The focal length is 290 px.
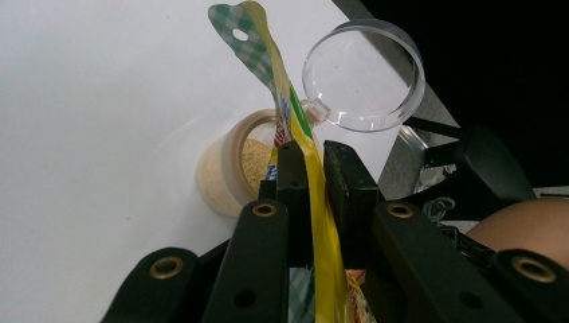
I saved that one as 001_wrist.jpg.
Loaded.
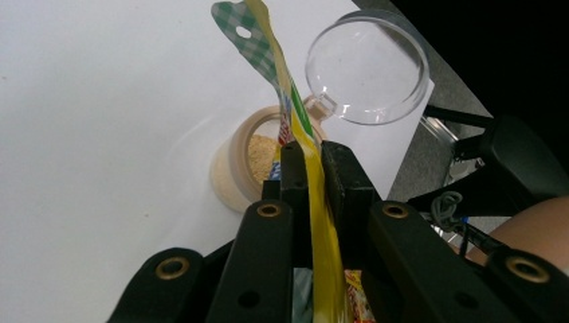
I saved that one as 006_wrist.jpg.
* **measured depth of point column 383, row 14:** 16.5 centimetres
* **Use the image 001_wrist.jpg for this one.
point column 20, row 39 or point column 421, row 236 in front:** Point column 421, row 236
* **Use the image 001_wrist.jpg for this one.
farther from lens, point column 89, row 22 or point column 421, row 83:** Point column 89, row 22
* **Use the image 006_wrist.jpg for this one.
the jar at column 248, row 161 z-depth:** 20.6 centimetres
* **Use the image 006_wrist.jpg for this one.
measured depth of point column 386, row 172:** 37.5 centimetres
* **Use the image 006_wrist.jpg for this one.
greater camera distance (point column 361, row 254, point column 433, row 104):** Point column 433, row 104
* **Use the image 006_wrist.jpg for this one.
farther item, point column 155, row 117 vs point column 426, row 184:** Point column 426, row 184
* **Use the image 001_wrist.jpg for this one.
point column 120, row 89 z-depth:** 25.5 centimetres
